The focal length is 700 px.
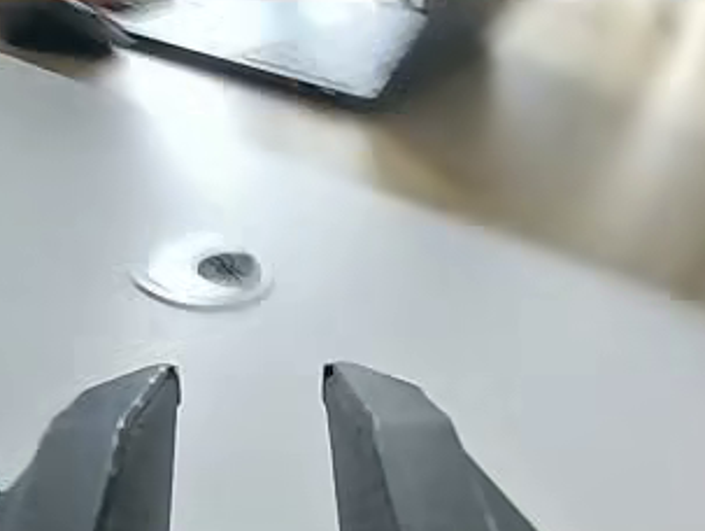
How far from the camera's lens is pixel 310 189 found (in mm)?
405

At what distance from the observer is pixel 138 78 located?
53.4 cm

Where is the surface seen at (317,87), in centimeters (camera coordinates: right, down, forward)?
(-2.8, -13.2, 55.8)

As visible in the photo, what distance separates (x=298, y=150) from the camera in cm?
45.7

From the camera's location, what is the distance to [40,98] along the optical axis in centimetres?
46.3

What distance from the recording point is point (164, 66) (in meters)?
0.567

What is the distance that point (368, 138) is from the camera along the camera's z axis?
49.5 cm

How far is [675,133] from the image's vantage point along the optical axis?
616mm

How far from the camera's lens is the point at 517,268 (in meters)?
0.367

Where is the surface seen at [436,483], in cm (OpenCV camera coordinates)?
(0.8, 2.1, 6.9)

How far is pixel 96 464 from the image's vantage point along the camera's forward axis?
66 millimetres
